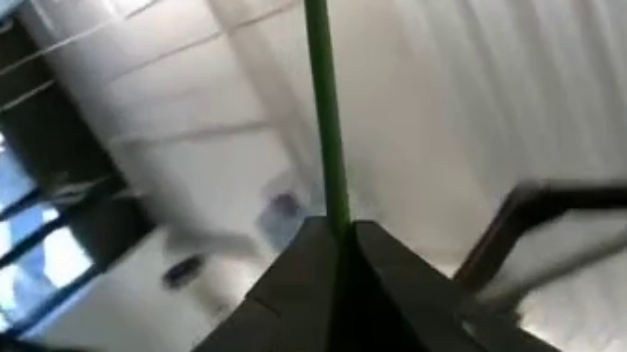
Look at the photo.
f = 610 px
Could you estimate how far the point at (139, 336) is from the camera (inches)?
164 inches
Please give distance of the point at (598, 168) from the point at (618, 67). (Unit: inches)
17 inches
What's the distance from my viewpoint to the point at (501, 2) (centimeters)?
217 centimeters
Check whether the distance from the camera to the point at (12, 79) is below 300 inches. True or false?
true
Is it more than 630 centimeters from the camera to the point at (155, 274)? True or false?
false
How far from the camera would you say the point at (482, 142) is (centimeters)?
257 centimeters
